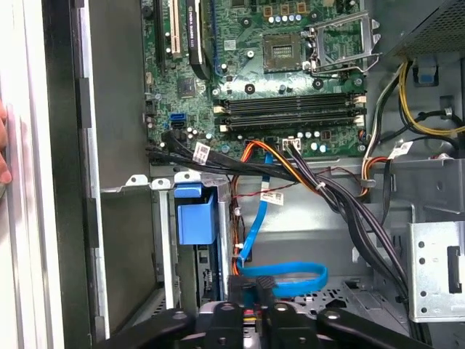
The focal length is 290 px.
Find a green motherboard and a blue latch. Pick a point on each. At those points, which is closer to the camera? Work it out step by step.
Green motherboard: at (252, 90), depth: about 32.3 cm
Blue latch: at (196, 217), depth: about 18.8 cm
Depths: 18.8 < 32.3
Closer to the camera: blue latch
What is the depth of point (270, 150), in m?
0.279
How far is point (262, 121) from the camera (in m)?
0.313
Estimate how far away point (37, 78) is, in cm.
36.4
